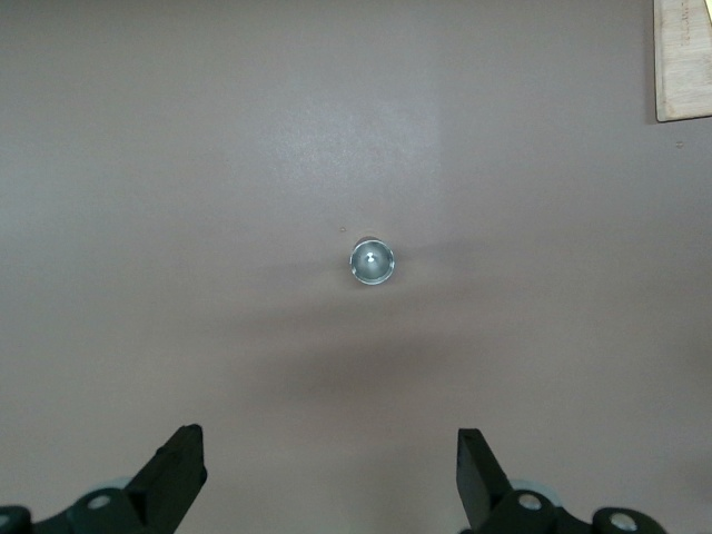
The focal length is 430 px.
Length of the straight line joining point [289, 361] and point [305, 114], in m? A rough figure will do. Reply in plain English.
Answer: The real-world distance between point [289, 361] and point [305, 114] is approximately 0.33 meters.
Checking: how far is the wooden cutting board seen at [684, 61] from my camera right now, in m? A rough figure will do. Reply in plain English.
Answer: In this image, the depth of the wooden cutting board seen at [684, 61] is roughly 0.52 meters.
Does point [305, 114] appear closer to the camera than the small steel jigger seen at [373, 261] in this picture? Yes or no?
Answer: no
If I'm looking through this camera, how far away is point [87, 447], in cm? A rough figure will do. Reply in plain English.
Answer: In camera coordinates, point [87, 447] has a depth of 62 centimeters.
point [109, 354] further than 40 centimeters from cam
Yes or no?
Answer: yes
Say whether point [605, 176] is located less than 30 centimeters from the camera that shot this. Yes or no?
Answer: no
